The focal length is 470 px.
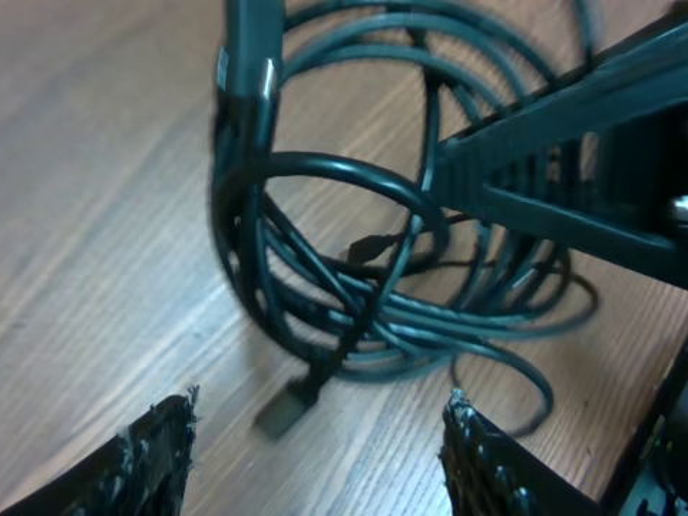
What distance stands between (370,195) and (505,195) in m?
0.293

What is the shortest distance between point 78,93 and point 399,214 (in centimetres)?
29.5

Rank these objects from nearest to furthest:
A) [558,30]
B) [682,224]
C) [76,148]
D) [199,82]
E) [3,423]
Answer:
1. [682,224]
2. [3,423]
3. [76,148]
4. [199,82]
5. [558,30]

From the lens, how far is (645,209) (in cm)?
12.3

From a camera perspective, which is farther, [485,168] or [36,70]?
[36,70]

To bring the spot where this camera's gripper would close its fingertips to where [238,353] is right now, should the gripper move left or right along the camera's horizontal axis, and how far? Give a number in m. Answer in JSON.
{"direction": "left", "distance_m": 0.078}

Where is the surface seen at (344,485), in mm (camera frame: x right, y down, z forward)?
(0, 176, 360)

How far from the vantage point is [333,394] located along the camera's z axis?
0.374 metres

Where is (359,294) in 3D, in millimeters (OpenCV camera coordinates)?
(4, 10, 134)

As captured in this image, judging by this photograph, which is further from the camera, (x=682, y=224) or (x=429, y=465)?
(x=429, y=465)

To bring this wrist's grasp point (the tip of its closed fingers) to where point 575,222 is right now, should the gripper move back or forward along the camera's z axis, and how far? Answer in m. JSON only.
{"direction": "forward", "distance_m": 0.032}

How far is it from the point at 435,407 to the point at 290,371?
12.5 cm

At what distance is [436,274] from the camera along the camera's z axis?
1.364ft

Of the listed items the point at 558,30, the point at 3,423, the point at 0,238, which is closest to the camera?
the point at 3,423

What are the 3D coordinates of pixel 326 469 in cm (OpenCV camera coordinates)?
(-1.4, 16.4, 36.0)

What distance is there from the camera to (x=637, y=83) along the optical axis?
108 mm

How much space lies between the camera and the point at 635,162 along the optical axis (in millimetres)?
119

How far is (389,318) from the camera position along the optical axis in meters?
0.141

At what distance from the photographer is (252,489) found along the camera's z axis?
34.5cm

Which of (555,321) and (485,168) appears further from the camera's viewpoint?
(555,321)

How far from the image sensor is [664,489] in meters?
0.378

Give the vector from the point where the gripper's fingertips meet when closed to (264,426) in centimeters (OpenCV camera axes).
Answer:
(-5.7, 9.6, 26.2)

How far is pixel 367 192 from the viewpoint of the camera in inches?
16.53

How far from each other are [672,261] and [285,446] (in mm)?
306

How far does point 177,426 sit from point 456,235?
14.57 inches

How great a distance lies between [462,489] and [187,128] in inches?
15.06

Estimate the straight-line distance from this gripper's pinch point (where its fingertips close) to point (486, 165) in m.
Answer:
0.081
